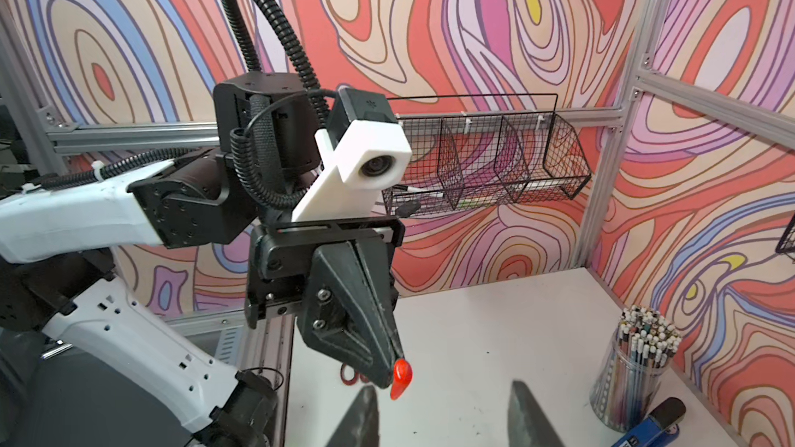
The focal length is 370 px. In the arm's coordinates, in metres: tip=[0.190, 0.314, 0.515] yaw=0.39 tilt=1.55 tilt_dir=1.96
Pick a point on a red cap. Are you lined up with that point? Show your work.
Red cap: pixel (404, 372)
Going straight down, the gripper lands: below the image
Offset right in the image ≈ -0.015 m
Offset up in the image ≈ 0.063 m
Image right, in the arm's axes = (cos(yaw), sin(yaw)) = (cos(0.39), sin(0.39)) = (0.925, 0.380)
Image up, in the arm's axes = (-sin(yaw), cos(yaw)) = (-0.380, 0.925)
Move = offset right · image right + offset up · image up = -0.015 · (0.925, 0.380) + 0.063 · (-0.380, 0.925) = (-0.038, 0.053) m
New position = tip + move = (0.190, 0.314) + (-0.038, 0.053) = (0.152, 0.367) m
Length of the move = √((-0.038)² + 0.053²) = 0.065 m
Lined up (within 0.02 m)? 0.065 ≥ 0.02, so no
